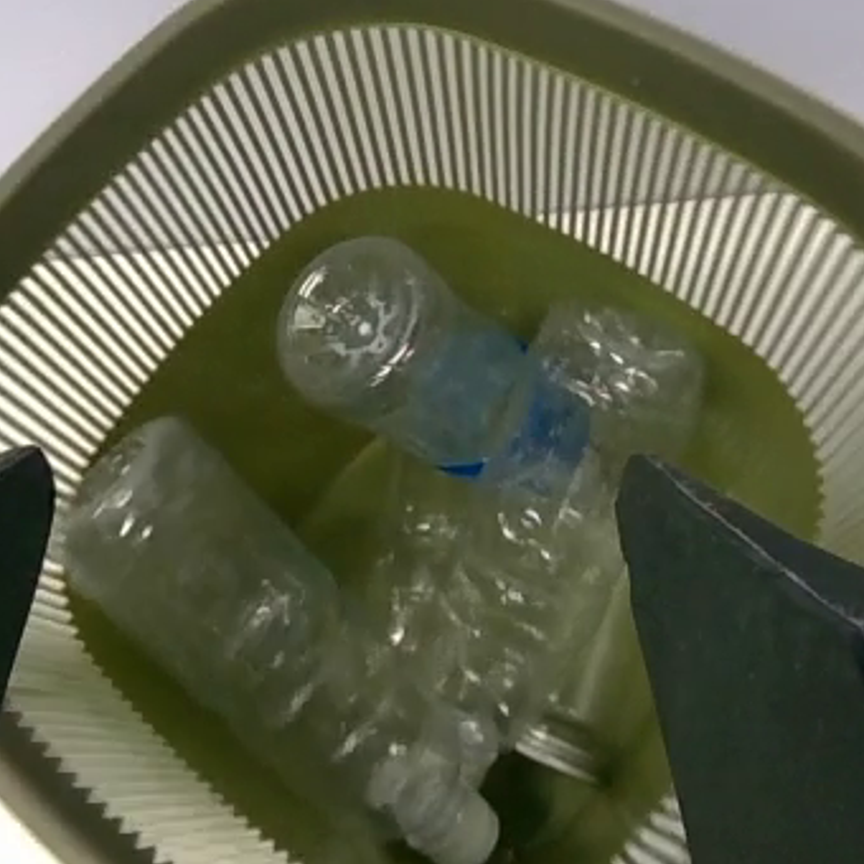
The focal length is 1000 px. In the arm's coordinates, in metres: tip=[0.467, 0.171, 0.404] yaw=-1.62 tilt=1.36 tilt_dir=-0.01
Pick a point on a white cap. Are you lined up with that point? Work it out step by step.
White cap: pixel (461, 834)
Where the gripper would land if lowered straight down: (502, 724)
Error right in the image ≈ -0.019 m
Error up in the image ≈ -0.040 m
Image right, in the arm's axes = (cos(yaw), sin(yaw)) = (cos(-1.62), sin(-1.62)) = (-0.049, -0.999)
Image up, in the arm's axes = (-sin(yaw), cos(yaw)) = (0.999, -0.049)
Move = error right × image right + error up × image up = -0.019 × (-0.049, -0.999) + (-0.040) × (0.999, -0.049) = (-0.039, 0.021) m
New position = tip + move = (0.467, 0.171) + (-0.039, 0.021) = (0.428, 0.192) m
Distance to move = √((-0.039)² + 0.021²) = 0.044 m
Lined up (within 0.02 m)? 0.044 ≥ 0.02, so no
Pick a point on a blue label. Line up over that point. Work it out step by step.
Blue label: pixel (512, 420)
Where the gripper would land if lowered straight down: (502, 724)
Error right in the image ≈ 0.016 m
Error up in the image ≈ 0.092 m
Image right, in the arm's axes = (cos(yaw), sin(yaw)) = (cos(-1.62), sin(-1.62)) = (-0.049, -0.999)
Image up, in the arm's axes = (-sin(yaw), cos(yaw)) = (0.999, -0.049)
Move = error right × image right + error up × image up = 0.016 × (-0.049, -0.999) + 0.092 × (0.999, -0.049) = (0.091, -0.020) m
New position = tip + move = (0.467, 0.171) + (0.091, -0.020) = (0.558, 0.151) m
Distance to move = √(0.091² + (-0.020)²) = 0.093 m
Lined up already (within 0.02 m)? 0.093 ≥ 0.02, so no
